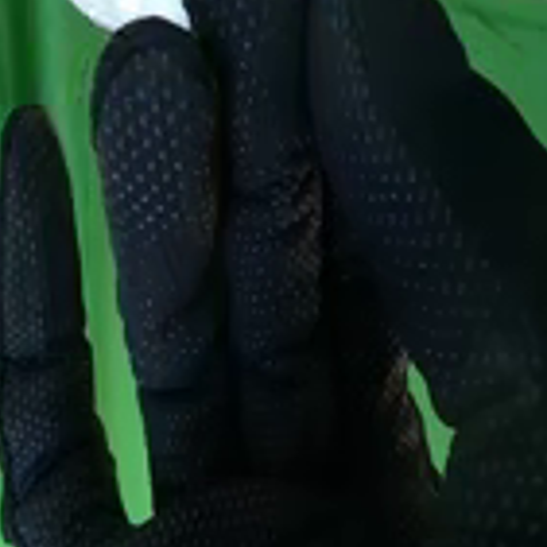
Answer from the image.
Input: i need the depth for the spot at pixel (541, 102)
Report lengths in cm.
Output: 87.3 cm
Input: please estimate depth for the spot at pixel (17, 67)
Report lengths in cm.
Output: 73.6 cm
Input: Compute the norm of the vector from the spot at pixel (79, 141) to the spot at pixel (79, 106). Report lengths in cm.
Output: 3.6 cm
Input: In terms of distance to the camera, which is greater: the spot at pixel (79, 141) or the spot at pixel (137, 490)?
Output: the spot at pixel (137, 490)
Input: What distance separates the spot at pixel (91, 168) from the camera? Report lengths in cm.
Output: 80.1 cm
